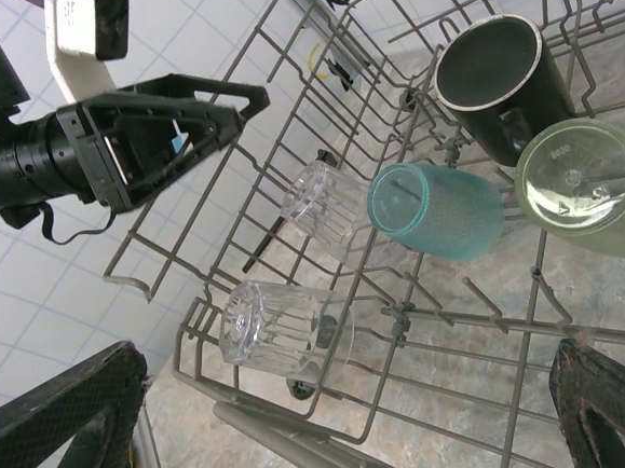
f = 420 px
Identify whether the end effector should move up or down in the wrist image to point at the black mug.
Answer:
up
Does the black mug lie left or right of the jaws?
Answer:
right
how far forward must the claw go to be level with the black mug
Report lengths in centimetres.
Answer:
23.6 cm
